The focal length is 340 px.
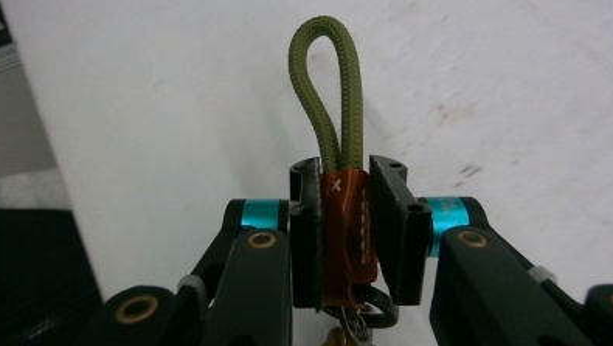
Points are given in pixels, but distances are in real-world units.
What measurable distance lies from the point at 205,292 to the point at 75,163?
0.141m

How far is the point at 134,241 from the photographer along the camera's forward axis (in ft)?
0.489

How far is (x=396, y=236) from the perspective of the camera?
7.7 cm

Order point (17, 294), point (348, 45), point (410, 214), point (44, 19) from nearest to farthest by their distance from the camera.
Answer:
1. point (410, 214)
2. point (348, 45)
3. point (17, 294)
4. point (44, 19)

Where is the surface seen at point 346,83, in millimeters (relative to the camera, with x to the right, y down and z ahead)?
(13, -29, 110)

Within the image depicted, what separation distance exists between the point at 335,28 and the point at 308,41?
12mm

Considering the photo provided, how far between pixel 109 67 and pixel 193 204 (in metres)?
0.103

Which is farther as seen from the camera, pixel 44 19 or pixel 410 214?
pixel 44 19

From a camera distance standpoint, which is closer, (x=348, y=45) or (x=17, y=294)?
(x=348, y=45)

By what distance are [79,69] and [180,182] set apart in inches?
3.97

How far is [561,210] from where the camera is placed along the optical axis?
0.143 metres

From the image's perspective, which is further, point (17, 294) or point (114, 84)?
point (114, 84)

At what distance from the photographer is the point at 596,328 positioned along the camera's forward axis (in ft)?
0.174

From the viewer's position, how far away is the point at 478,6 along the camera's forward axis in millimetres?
194

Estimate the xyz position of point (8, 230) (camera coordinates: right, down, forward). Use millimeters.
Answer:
(-142, 27, 162)

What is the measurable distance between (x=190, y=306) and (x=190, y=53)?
0.547 feet

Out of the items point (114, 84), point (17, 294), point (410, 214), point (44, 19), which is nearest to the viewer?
point (410, 214)

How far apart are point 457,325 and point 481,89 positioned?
14.2 cm

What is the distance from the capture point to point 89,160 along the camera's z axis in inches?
6.59

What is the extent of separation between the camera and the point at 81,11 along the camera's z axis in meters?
0.213

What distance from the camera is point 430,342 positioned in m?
0.125

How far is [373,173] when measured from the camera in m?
0.096

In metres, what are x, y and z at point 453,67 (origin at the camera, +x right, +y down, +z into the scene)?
(0.078, -0.056, 0.177)
